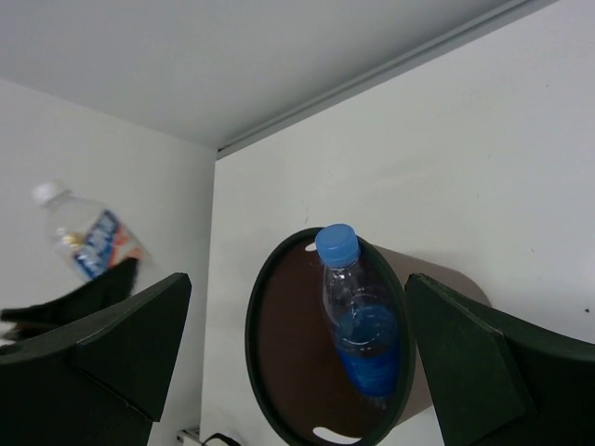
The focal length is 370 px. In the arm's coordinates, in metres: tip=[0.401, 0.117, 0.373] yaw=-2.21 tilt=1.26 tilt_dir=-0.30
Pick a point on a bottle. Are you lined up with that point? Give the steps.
Bottle: at (85, 232)
Where the gripper would land, going straight down: (546, 306)
Gap right in the picture ≈ -0.312 m
Gap up in the picture ≈ 0.076 m
Picture right, in the arm's axes = (cos(yaw), sin(yaw)) = (cos(-2.21), sin(-2.21)) = (-0.597, -0.803)
Picture up, in the arm's axes = (-sin(yaw), cos(yaw)) = (0.803, -0.597)
Move = gap right × picture right + gap up × picture up = -0.312 × (-0.597, -0.803) + 0.076 × (0.803, -0.597) = (0.247, 0.205) m
Target = tip + move = (0.401, 0.117) + (0.247, 0.205) = (0.648, 0.322) m
Distance to move = √(0.247² + 0.205²) = 0.321 m
Lined up (within 0.02 m)? 0.321 ≥ 0.02, so no
